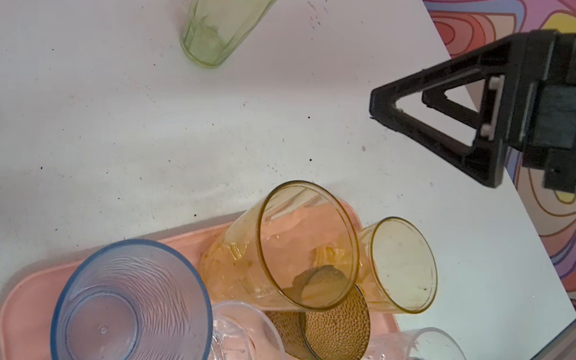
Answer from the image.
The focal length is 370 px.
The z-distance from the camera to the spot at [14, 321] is 25.7 cm.
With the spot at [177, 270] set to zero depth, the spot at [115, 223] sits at 10.7 cm.
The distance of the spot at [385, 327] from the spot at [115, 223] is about 32.3 cm.
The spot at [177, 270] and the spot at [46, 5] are 31.7 cm apart.
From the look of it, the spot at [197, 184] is 38.6 cm from the camera.
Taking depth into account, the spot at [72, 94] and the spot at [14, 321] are 19.9 cm apart.
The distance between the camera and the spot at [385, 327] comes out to 46.1 cm.
